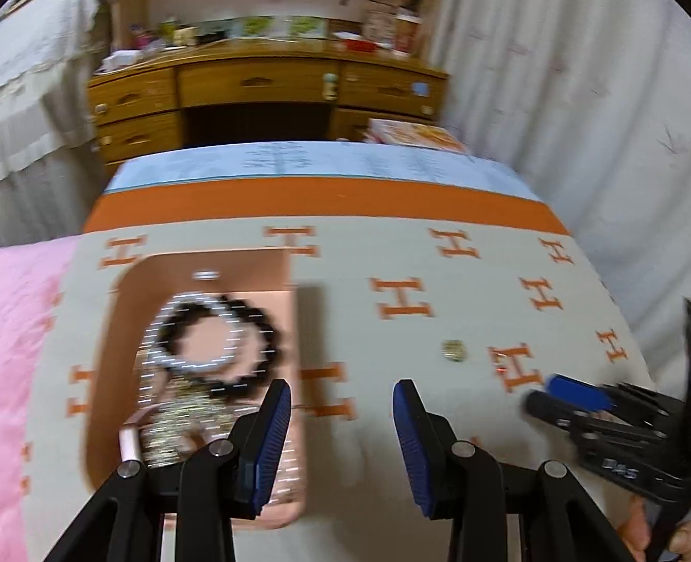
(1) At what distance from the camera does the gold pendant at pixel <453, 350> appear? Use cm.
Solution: 23.8 centimetres
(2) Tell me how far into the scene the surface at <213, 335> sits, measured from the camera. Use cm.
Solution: 21.7 centimetres
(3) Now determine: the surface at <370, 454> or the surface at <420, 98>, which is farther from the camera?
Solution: the surface at <420, 98>
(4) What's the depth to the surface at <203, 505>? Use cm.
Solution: 5.0 centimetres
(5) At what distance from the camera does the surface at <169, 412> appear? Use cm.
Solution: 14.9 centimetres
